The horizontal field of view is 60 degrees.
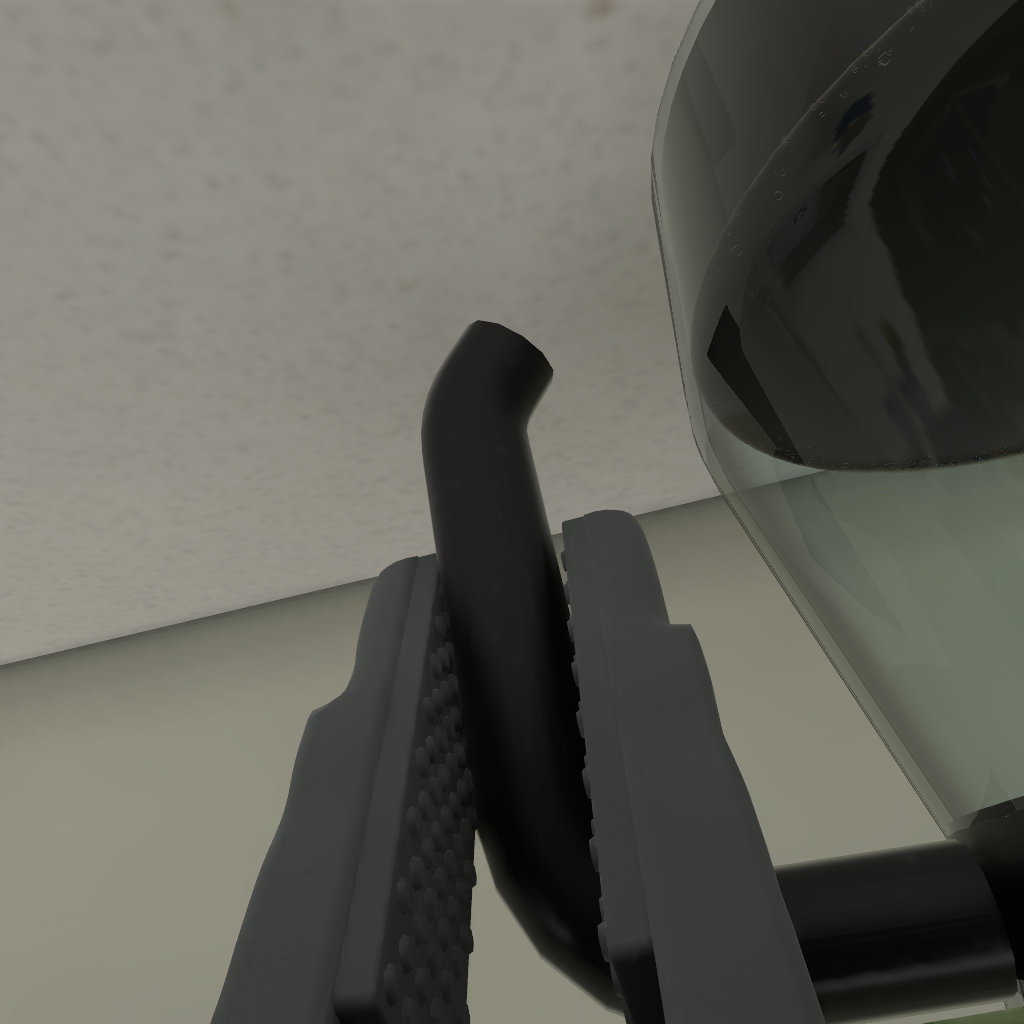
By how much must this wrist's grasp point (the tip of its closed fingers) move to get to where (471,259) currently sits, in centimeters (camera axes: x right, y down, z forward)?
(-1.0, -6.3, 5.4)

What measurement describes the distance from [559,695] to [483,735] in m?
0.011

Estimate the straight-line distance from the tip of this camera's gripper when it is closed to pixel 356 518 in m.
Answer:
0.164

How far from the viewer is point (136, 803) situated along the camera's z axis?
331 millimetres

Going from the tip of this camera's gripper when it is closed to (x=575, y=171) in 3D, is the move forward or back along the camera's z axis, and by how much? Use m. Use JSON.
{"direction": "forward", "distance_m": 0.036}

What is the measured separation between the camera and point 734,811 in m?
0.071

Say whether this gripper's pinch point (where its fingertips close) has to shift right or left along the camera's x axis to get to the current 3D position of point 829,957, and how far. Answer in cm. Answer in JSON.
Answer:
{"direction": "right", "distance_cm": 3.1}

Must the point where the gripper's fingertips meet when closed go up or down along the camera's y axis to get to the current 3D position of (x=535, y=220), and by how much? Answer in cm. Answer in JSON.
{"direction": "up", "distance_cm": 6.9}

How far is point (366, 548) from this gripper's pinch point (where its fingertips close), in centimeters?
18.5

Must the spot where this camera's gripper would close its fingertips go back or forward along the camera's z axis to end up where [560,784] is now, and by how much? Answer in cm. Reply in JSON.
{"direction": "back", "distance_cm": 4.2}

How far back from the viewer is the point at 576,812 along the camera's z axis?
10.2 centimetres

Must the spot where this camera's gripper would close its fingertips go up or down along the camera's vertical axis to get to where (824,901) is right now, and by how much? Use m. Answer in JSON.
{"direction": "down", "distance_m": 0.035}

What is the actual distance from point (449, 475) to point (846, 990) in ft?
0.252

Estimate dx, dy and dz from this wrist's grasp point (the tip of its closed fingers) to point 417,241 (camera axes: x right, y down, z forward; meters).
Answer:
(-0.022, -0.065, 0.047)

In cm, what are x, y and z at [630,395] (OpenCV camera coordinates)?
(3.5, -3.4, 25.9)

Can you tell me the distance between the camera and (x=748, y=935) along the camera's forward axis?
61 mm

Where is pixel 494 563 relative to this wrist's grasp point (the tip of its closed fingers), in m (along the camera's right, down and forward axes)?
(-0.004, 0.001, -0.029)

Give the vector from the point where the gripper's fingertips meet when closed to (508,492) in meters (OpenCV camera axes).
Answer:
(-0.002, -0.009, -0.024)

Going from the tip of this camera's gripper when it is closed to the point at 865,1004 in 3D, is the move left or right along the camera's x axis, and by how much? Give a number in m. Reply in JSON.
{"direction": "right", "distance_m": 0.035}
